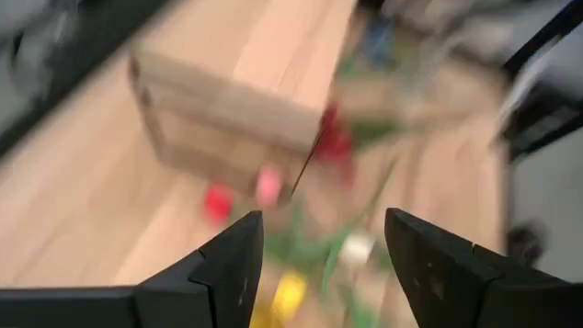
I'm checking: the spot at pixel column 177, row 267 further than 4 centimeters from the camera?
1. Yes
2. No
1. Yes
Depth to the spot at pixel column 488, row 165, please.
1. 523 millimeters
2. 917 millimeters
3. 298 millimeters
1. 523 millimeters
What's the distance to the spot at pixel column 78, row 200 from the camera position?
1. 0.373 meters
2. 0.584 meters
1. 0.373 meters
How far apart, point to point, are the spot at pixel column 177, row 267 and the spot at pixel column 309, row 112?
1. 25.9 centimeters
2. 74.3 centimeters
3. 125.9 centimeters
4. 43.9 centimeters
1. 25.9 centimeters
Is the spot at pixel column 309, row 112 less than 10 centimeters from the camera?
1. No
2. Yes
1. No
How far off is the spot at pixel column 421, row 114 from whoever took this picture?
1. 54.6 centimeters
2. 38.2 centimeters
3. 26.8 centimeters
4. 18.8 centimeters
1. 54.6 centimeters
